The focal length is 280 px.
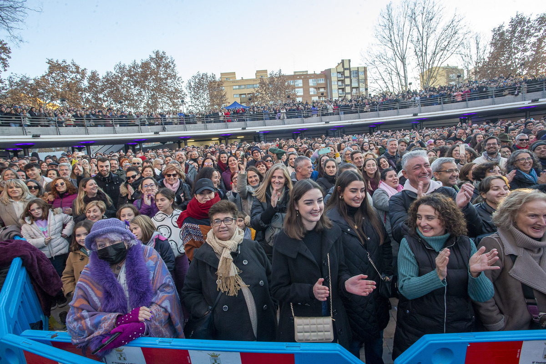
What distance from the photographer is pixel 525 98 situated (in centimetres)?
2458

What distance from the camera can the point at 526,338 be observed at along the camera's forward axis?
1464 millimetres

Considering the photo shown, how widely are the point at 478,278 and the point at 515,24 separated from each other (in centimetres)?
4297

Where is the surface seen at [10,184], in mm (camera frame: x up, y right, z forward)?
(-43, -3836, 4027)

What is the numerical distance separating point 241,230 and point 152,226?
1.22m

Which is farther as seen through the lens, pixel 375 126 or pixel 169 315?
pixel 375 126

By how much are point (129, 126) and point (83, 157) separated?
14268mm

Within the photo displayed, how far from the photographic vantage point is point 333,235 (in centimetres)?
211

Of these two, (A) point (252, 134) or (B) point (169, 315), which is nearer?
(B) point (169, 315)

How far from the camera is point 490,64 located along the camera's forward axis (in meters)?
33.4

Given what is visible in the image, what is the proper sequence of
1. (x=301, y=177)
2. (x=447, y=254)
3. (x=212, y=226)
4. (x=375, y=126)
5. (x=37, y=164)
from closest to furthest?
(x=447, y=254)
(x=212, y=226)
(x=301, y=177)
(x=37, y=164)
(x=375, y=126)

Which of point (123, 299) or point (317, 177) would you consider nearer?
point (123, 299)

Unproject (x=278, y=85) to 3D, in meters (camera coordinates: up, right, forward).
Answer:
(14.87, 0.88, 42.56)

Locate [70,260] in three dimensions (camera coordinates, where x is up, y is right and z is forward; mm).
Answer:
(-868, -2254, 3062)

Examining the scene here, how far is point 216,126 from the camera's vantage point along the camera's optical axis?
2773 cm

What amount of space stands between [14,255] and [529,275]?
14.5ft

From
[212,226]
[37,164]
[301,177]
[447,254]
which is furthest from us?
[37,164]

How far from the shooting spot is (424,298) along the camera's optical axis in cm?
198

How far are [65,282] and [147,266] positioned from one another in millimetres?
1803

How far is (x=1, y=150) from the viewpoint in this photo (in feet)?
61.9

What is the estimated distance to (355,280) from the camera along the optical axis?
6.15 feet

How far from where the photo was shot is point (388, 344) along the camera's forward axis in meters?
2.86

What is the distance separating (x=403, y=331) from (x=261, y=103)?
43953 millimetres
